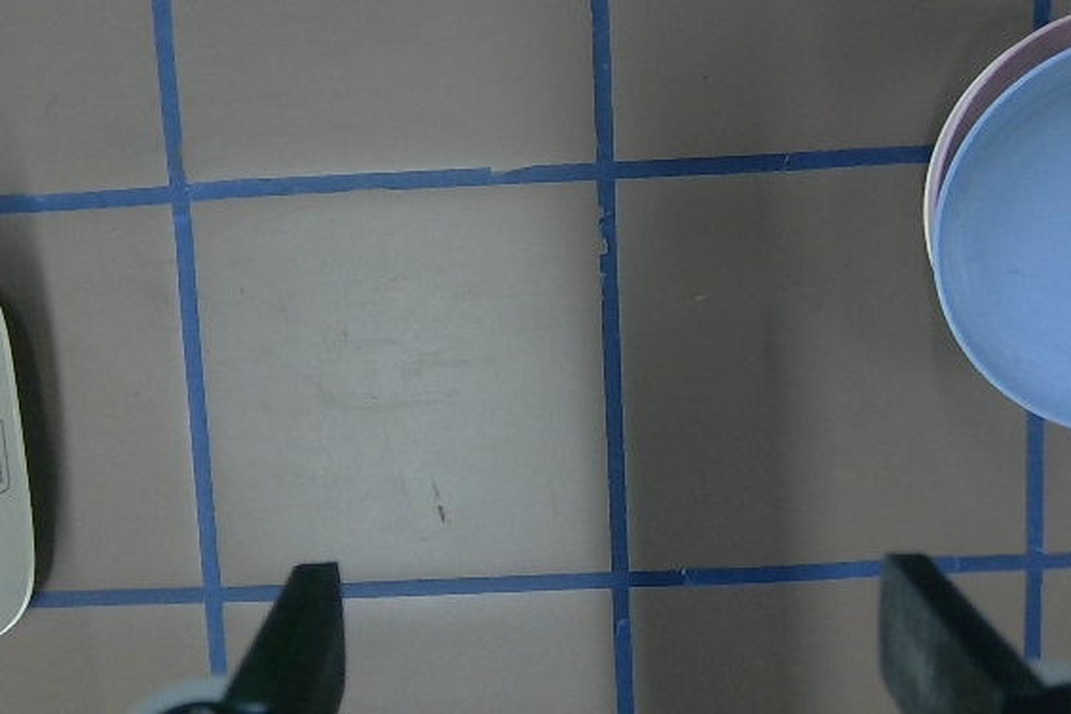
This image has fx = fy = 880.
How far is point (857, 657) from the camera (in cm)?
51.7
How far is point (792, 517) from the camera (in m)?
0.51
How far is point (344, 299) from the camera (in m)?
0.50
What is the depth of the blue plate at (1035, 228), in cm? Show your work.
Physical span: about 18.2 cm
Edges: (1036, 67), (1036, 413)
Span in the image = 413 - 67 = 346 px
Distance = focal length * physical span / span in the image = 880 * 18.2 / 346 = 46.3 cm
